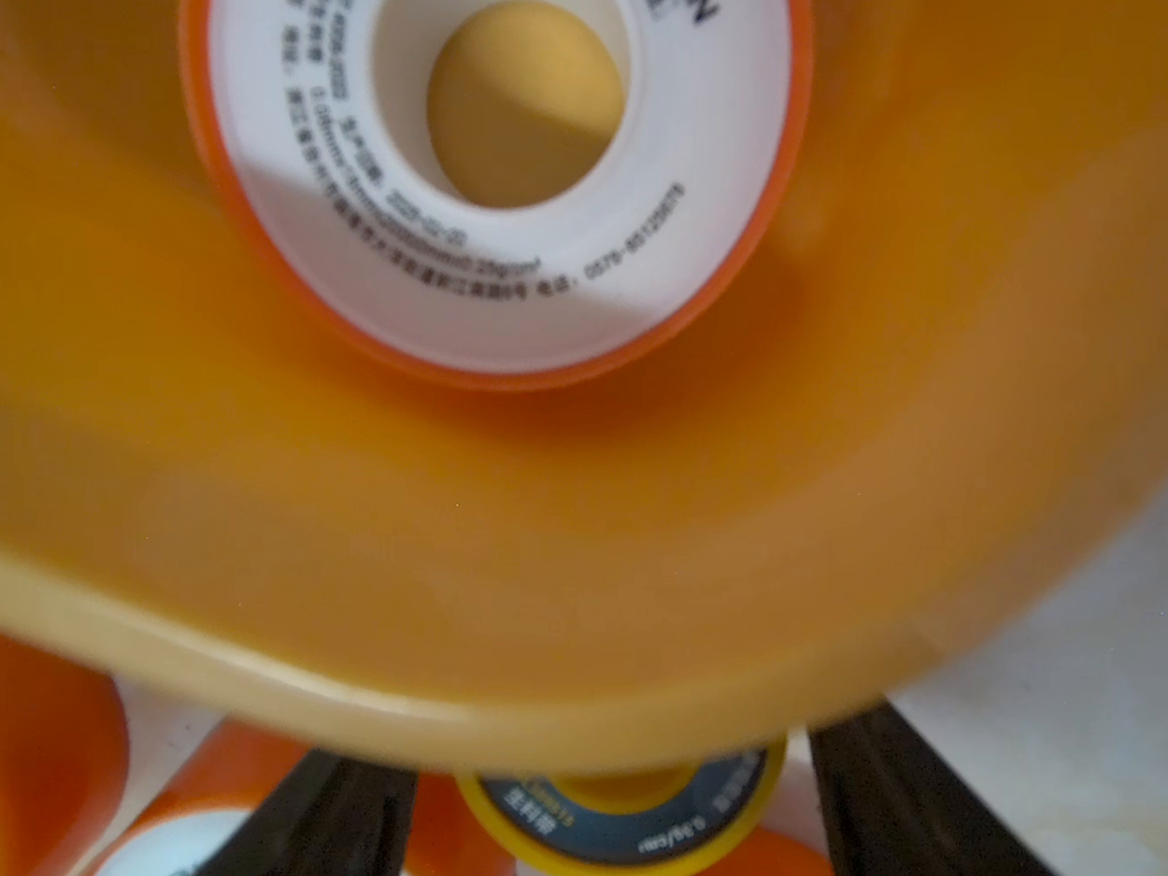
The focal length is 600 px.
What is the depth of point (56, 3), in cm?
9.2
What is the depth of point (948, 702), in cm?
11.4
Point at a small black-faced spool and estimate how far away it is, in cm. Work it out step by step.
Position in the image: (626, 821)
Edge pixels: (495, 839), (765, 807)
Apparent span = sqrt((765 - 495)^2 + (839 - 807)^2) = 272 px
Real span ≈ 4.5 cm
Distance from the camera = focal length * real span / apparent span = 600 * 4.5 / 272 = 9.9 cm
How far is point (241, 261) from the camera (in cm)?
8.7
